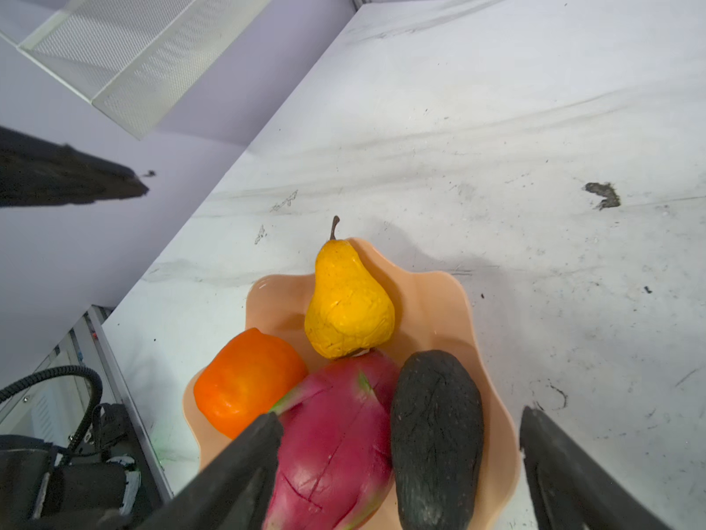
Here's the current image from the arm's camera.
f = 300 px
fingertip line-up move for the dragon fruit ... Left: 32 millimeters and down: 83 millimeters
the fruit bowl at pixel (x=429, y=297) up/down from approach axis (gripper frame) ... Down: 39 millimeters
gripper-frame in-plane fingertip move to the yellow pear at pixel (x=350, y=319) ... Left: 30 millimeters and down: 42 millimeters
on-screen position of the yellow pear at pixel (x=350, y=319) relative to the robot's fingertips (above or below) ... Above
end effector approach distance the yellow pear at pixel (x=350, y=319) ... 104 millimeters
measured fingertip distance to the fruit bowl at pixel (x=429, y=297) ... 133 millimeters
